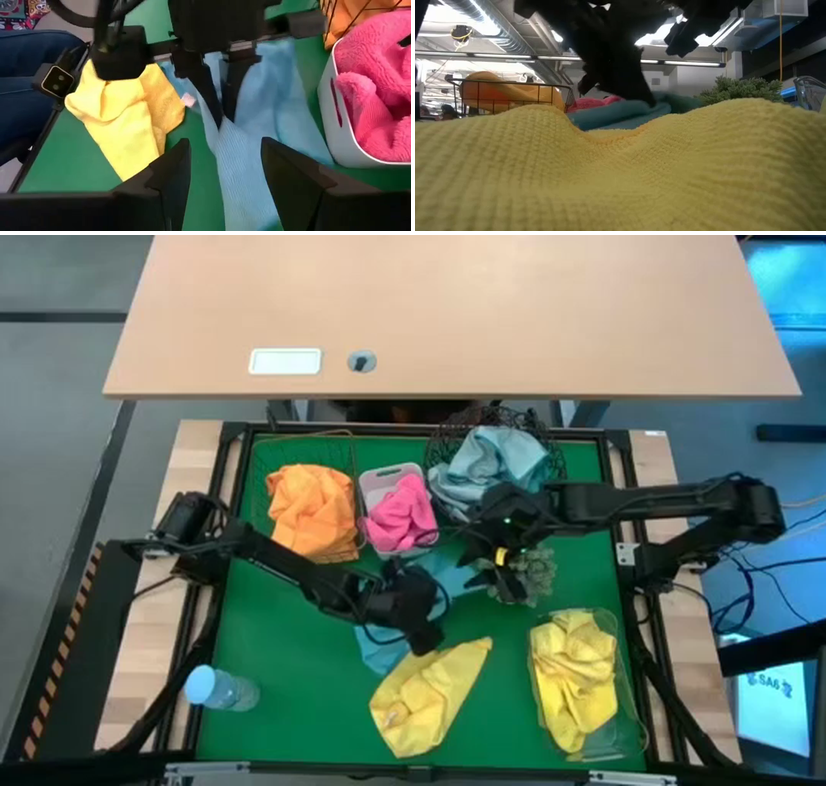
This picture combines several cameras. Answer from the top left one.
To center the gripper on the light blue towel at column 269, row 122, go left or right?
right
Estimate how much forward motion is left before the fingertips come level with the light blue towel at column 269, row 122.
166 mm
